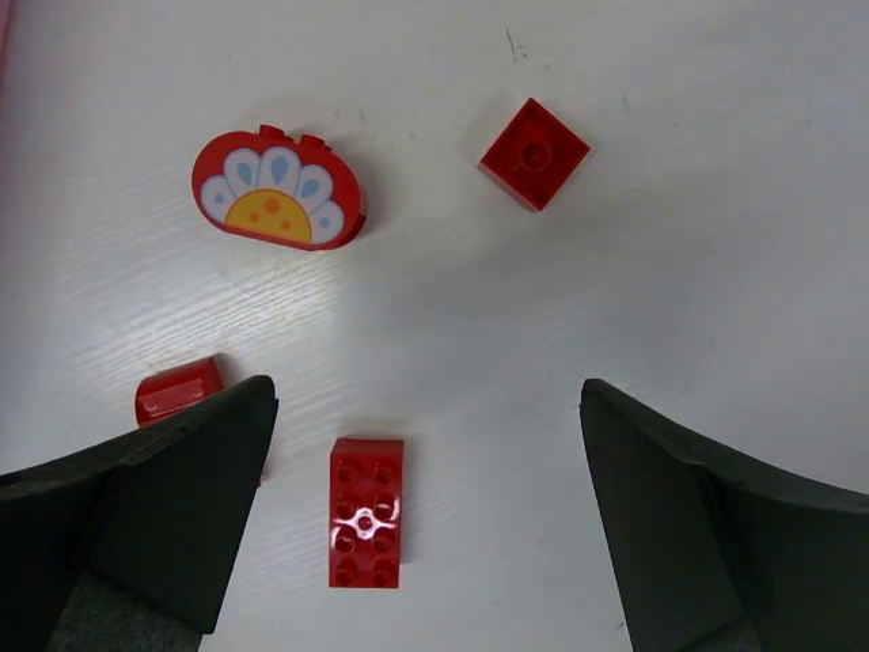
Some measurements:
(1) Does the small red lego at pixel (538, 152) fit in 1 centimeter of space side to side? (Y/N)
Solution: N.
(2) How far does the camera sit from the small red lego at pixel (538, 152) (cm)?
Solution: 21.6 centimeters.
